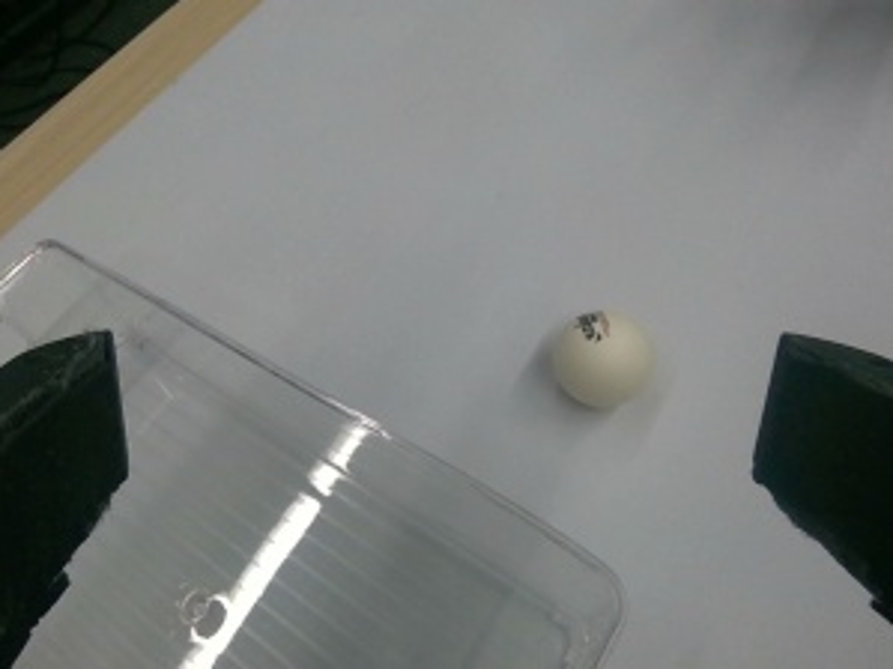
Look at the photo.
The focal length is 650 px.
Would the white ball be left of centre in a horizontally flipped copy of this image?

yes

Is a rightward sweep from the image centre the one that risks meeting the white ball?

yes

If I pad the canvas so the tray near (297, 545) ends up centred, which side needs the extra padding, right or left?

left

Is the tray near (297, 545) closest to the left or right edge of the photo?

left

